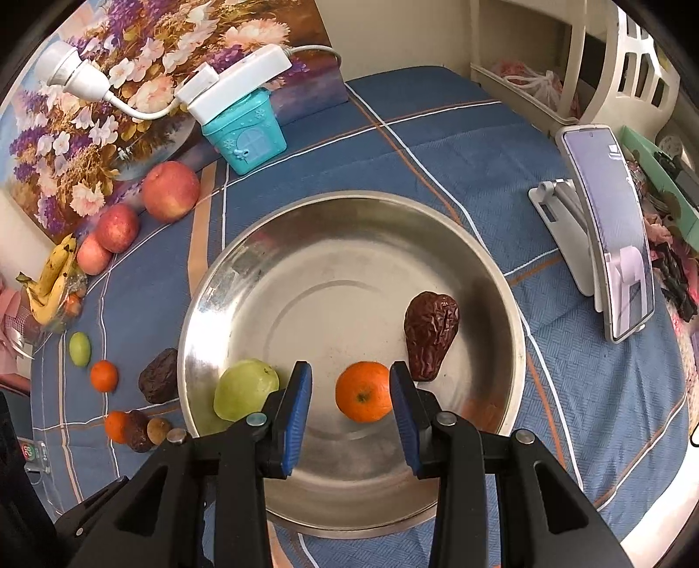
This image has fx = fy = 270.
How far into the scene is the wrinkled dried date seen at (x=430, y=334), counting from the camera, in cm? 14.5 cm
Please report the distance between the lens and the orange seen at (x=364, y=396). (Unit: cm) 13.7 cm
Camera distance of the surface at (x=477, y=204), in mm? 197 mm
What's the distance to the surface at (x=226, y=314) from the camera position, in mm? 199 mm
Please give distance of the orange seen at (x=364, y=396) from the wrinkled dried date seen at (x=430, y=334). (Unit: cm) 5.1 cm
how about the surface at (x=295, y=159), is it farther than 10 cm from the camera yes
